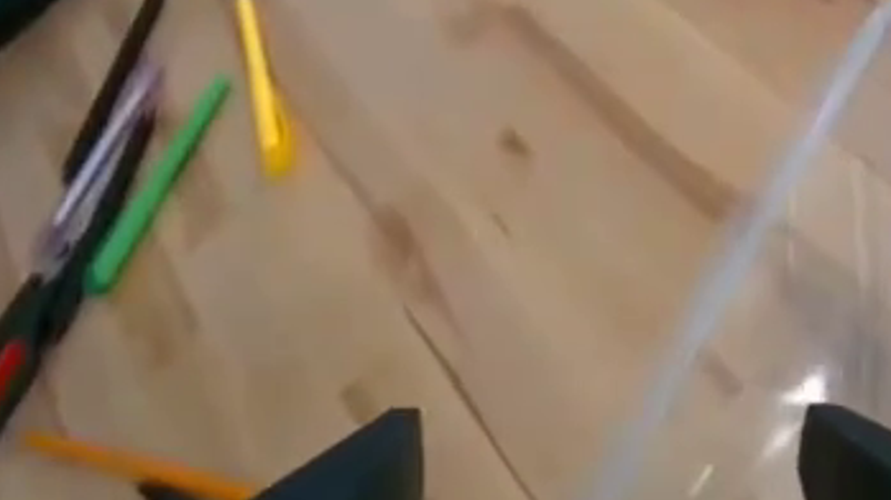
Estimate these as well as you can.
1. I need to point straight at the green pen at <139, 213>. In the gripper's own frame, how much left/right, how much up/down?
Left 23.4 centimetres, down 5.0 centimetres.
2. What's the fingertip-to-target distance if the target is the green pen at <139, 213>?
Roughly 41.5 centimetres.
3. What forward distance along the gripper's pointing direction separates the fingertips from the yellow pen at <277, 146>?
Roughly 33.4 centimetres.
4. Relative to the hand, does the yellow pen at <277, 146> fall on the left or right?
Left.
